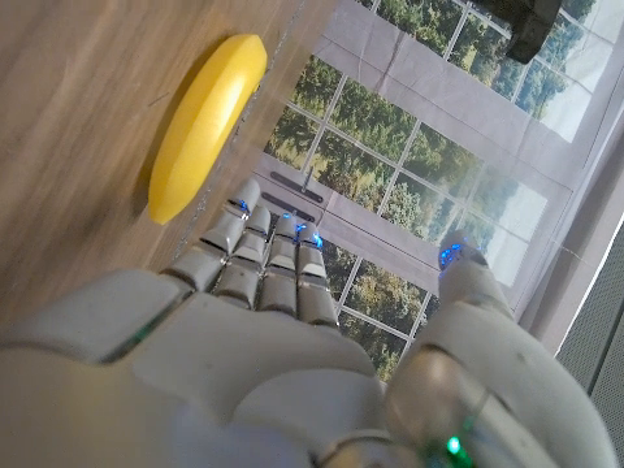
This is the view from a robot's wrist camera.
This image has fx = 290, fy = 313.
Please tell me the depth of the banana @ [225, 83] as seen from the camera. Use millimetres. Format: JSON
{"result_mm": 196}
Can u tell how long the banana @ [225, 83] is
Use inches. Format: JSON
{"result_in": 5.7}
